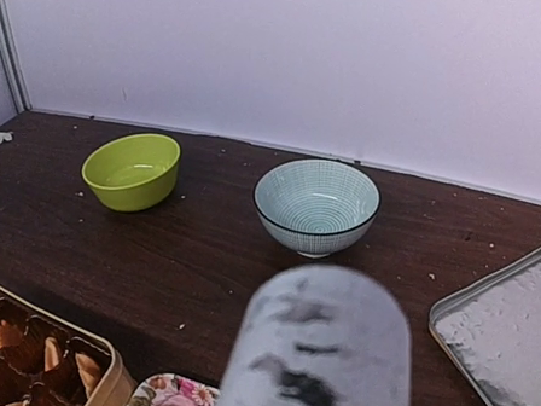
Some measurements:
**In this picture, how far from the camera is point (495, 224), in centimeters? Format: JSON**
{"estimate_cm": 40.4}

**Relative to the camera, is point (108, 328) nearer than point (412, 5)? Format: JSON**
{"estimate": true}

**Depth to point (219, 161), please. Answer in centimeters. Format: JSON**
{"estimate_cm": 51.9}

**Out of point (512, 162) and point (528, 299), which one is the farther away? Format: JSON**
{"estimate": "point (512, 162)"}

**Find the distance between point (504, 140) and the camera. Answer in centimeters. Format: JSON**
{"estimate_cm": 43.6}

